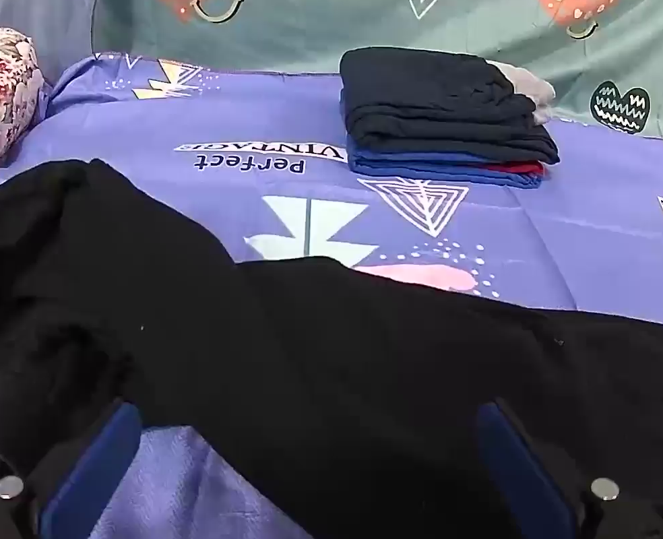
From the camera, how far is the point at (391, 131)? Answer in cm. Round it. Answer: The depth is 36 centimeters.
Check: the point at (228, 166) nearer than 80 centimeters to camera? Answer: Yes.
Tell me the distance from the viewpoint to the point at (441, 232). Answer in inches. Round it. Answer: It's about 13 inches away.
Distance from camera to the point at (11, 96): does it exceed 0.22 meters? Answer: Yes.
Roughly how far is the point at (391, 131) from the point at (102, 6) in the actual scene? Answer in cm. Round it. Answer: approx 50 centimeters
